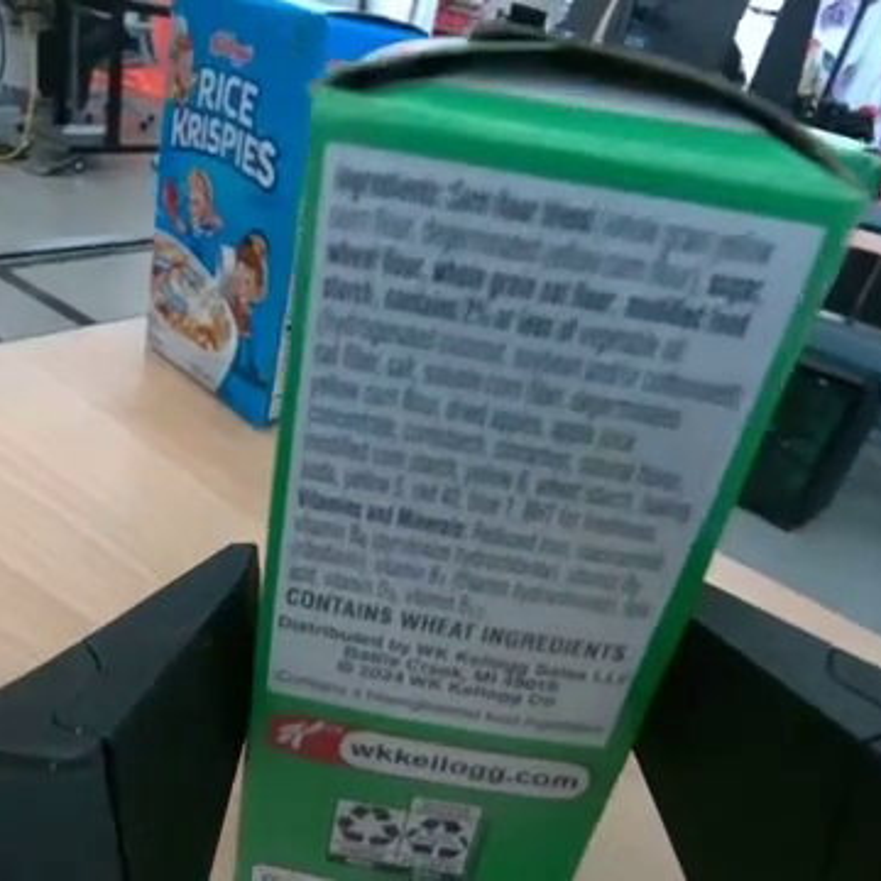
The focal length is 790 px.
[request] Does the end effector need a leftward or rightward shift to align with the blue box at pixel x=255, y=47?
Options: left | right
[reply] left
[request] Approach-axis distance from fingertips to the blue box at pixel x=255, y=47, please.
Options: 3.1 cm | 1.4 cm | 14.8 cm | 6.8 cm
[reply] 14.8 cm
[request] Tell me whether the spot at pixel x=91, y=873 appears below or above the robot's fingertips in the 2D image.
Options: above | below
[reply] below
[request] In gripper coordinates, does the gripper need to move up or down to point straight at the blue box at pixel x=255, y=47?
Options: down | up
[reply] up
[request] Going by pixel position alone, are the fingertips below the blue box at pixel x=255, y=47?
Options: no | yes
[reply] yes
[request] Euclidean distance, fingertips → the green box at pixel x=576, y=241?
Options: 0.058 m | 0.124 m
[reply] 0.058 m
